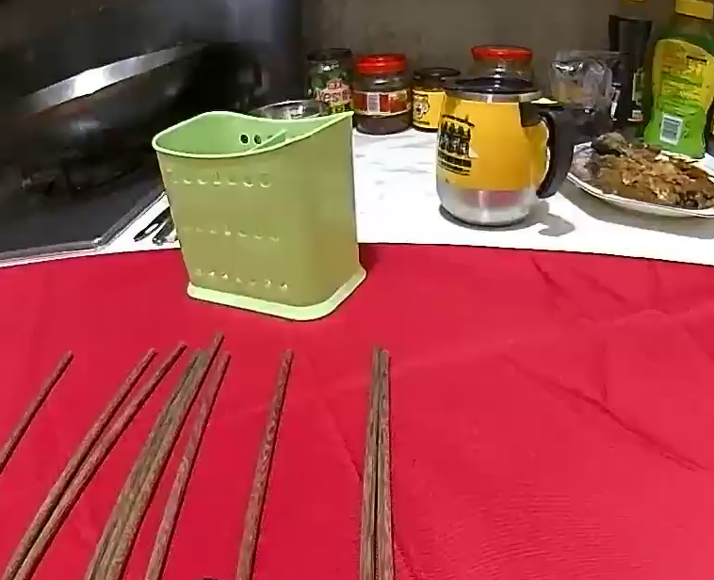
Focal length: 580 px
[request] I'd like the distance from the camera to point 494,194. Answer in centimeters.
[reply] Roughly 51.3 centimeters from the viewpoint.
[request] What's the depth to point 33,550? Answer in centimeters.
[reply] Around 26.8 centimeters.
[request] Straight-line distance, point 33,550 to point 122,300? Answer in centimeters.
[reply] 25.9 centimeters
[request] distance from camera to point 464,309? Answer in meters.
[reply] The camera is 0.418 meters from point 464,309.
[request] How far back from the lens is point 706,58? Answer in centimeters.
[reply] Its depth is about 66.1 centimeters.
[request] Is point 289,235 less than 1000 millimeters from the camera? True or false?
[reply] True.
